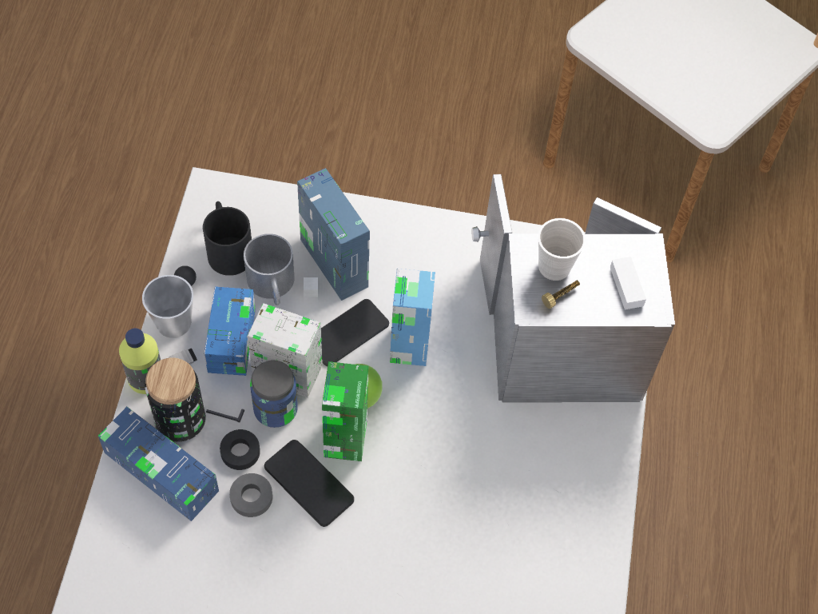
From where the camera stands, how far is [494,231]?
2298 mm

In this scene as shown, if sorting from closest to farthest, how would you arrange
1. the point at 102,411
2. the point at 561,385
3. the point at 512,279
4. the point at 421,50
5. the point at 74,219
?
the point at 512,279, the point at 561,385, the point at 102,411, the point at 74,219, the point at 421,50

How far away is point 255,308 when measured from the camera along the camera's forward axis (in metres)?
2.416

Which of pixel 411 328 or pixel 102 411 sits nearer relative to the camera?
pixel 411 328

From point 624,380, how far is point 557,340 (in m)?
0.194

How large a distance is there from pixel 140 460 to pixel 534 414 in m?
0.670

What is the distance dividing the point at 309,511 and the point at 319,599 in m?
0.147

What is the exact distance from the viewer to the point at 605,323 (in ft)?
6.966

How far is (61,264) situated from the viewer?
3.155 meters

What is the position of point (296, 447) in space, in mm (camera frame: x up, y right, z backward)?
(-235, -189, -2281)

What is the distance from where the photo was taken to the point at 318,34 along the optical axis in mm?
3534

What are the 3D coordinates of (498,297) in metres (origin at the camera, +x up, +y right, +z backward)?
(0.016, 0.155, -2.361)

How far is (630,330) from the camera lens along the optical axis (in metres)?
2.134

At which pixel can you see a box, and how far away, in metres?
[334,233], 2.286 metres

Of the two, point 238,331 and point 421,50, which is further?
point 421,50

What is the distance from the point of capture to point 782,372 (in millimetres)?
3083

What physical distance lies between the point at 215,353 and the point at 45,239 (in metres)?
1.063

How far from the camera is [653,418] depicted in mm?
3013
